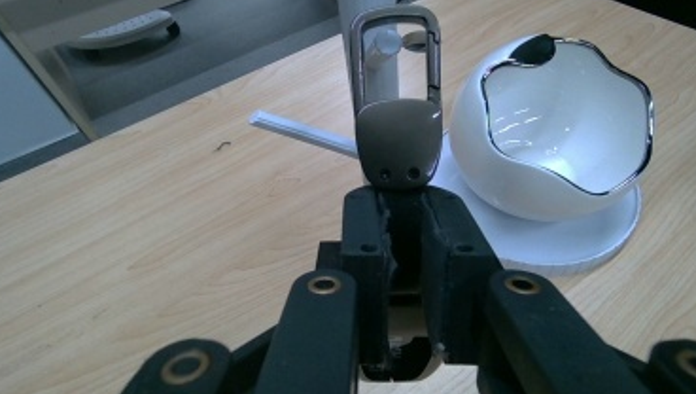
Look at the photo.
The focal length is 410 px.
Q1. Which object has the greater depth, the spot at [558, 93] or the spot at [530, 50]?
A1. The spot at [558, 93].

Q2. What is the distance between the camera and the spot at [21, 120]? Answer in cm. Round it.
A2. 121 cm.

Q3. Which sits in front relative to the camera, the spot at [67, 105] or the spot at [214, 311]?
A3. The spot at [214, 311].

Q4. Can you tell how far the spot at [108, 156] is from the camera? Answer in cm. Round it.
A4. 42 cm.

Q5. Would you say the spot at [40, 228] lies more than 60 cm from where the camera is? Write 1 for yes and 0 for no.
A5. 0

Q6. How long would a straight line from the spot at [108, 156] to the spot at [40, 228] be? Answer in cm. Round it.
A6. 9 cm.

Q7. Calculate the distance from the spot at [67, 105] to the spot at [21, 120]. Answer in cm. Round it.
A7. 12 cm.

